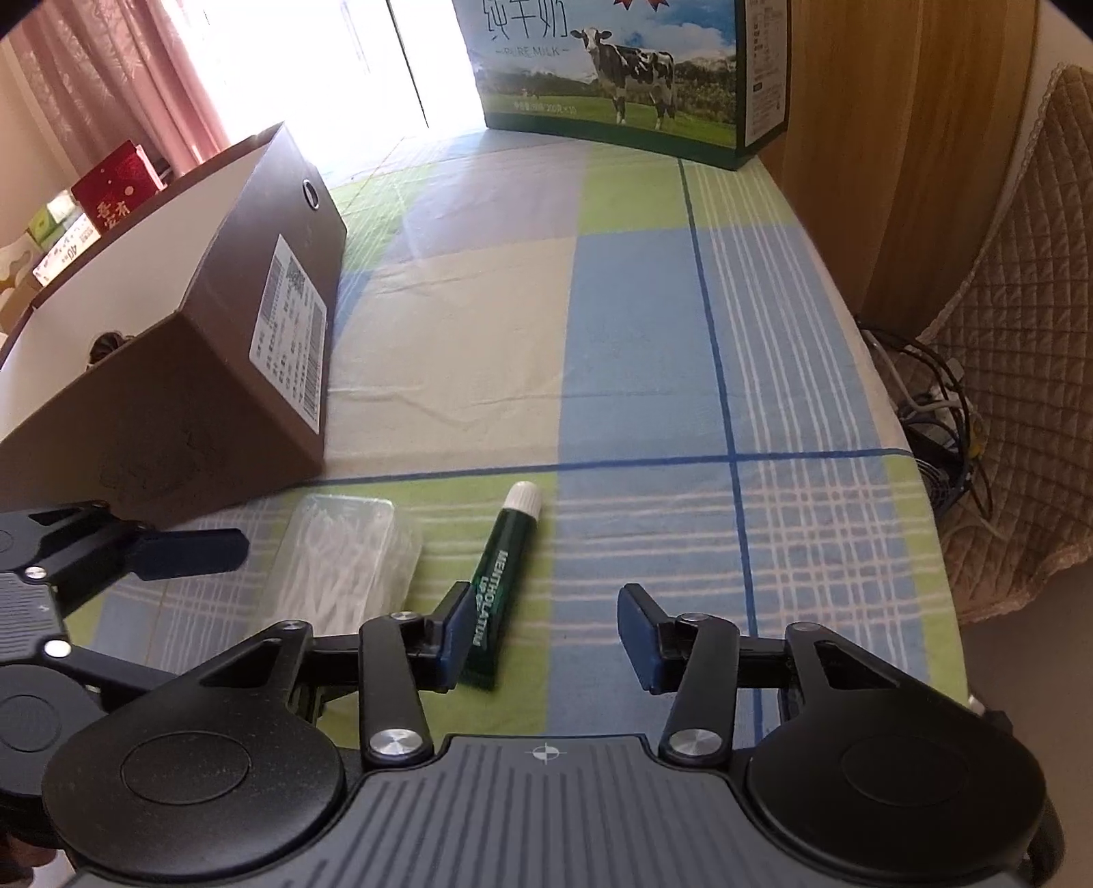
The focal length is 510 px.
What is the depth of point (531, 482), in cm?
22.4
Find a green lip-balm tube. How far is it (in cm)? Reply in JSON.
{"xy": [496, 595], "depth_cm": 19.0}
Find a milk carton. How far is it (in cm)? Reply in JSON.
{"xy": [615, 69], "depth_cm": 31.1}
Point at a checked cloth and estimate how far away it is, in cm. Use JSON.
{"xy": [649, 328], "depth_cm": 25.8}
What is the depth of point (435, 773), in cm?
5.1
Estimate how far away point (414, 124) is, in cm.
133.4
